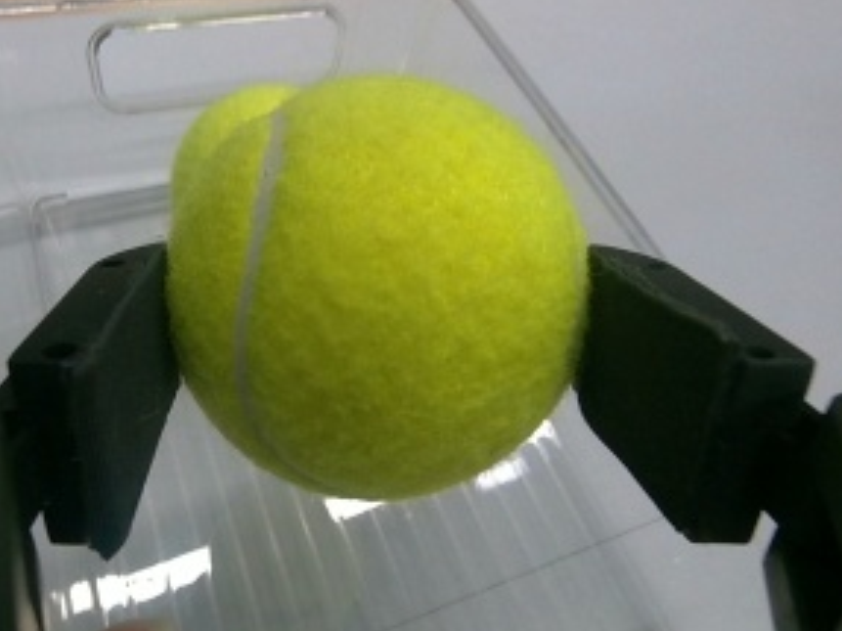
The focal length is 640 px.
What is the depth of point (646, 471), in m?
0.090
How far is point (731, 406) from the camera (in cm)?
7.5
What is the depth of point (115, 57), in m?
0.276
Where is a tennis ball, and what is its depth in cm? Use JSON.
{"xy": [374, 280], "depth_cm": 8.2}
